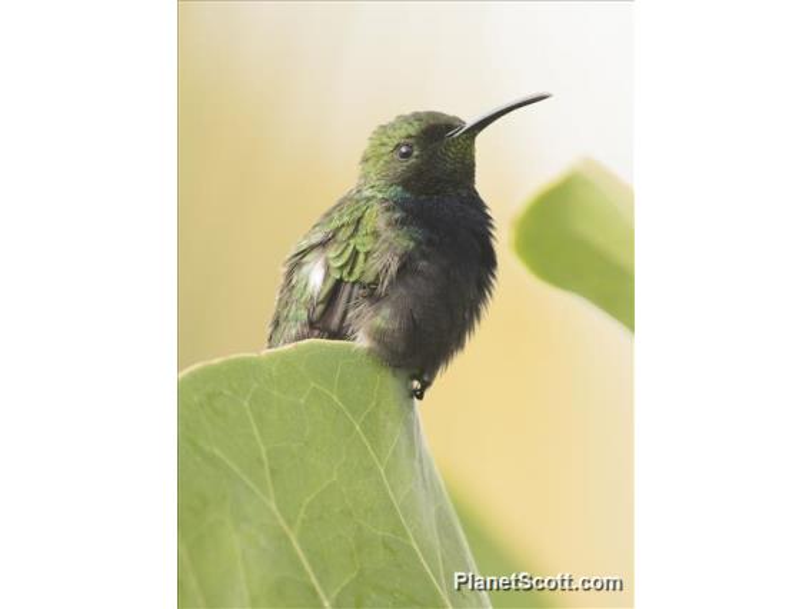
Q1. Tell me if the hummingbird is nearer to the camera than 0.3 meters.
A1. nope

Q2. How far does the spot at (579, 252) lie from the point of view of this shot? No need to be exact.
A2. roughly 0.35 meters

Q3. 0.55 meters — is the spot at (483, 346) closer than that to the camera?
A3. yep

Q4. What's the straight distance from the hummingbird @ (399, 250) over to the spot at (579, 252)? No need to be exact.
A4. roughly 0.04 meters

